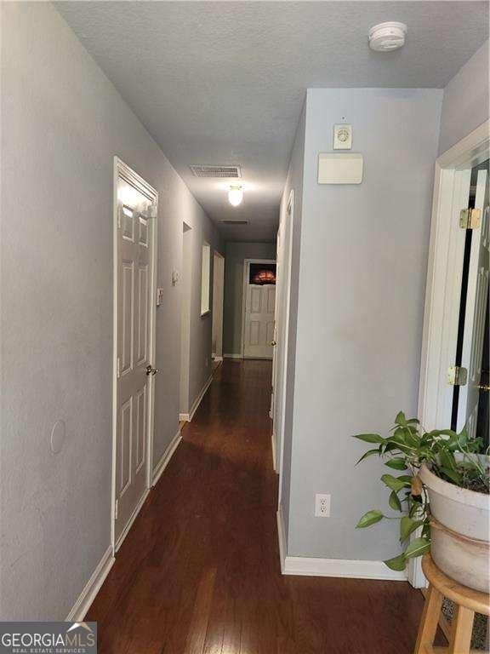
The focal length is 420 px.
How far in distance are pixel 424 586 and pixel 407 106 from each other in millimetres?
2343

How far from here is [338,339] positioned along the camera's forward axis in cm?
208

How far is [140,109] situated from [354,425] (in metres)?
2.06

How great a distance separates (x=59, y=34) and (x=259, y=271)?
23.2 feet

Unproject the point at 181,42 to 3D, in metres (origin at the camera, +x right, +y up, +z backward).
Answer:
(-0.25, 1.13, -1.65)

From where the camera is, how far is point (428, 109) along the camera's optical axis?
1992 millimetres

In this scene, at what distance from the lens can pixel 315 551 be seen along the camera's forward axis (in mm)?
2160

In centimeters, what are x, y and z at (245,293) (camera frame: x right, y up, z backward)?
(1, 69, -850)

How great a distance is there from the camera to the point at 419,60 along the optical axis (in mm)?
1728

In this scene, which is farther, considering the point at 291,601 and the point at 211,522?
the point at 211,522

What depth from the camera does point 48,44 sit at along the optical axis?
1.45 meters

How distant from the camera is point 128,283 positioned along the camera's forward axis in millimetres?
2414

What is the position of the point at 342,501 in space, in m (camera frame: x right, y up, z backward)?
(0.50, -0.89, -2.14)

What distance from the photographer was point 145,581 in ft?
6.77

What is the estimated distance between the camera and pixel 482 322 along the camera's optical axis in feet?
7.00

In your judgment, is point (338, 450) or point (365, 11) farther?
point (338, 450)

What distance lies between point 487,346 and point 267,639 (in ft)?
6.22

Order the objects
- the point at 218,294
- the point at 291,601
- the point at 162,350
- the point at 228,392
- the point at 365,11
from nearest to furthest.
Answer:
1. the point at 365,11
2. the point at 291,601
3. the point at 162,350
4. the point at 228,392
5. the point at 218,294

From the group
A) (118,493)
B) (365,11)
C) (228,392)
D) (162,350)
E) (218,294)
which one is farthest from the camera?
(218,294)

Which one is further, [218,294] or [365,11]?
[218,294]

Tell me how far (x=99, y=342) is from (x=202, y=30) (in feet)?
4.50

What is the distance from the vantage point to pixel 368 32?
1.55m

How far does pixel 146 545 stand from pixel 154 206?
83.3 inches
